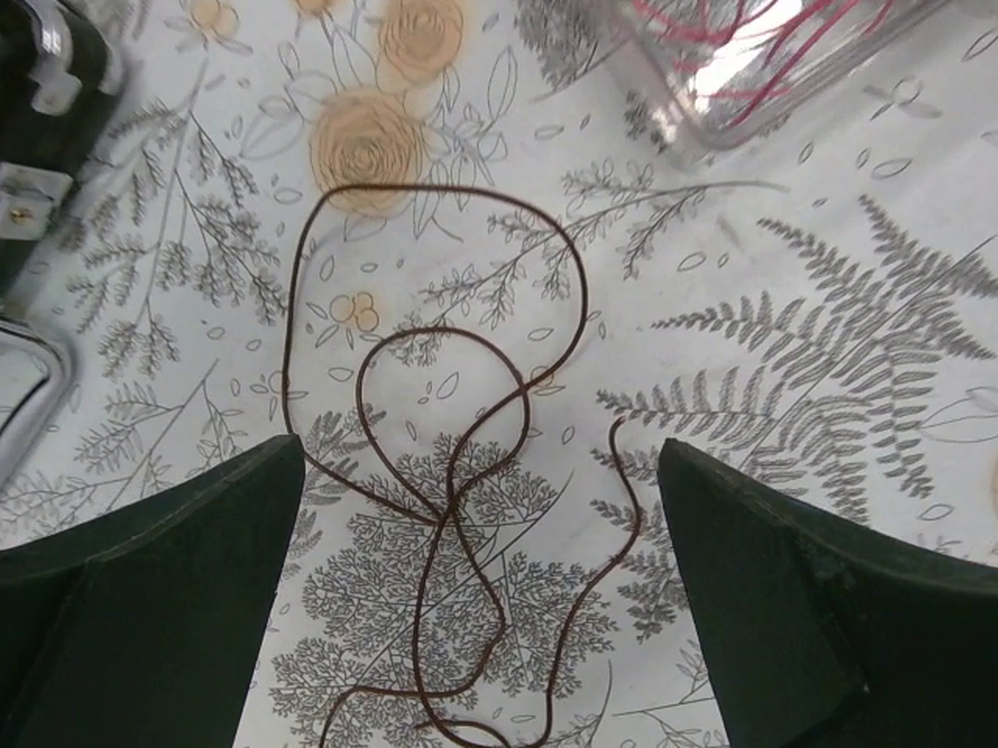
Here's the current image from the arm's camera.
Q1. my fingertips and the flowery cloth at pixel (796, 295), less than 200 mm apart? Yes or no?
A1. yes

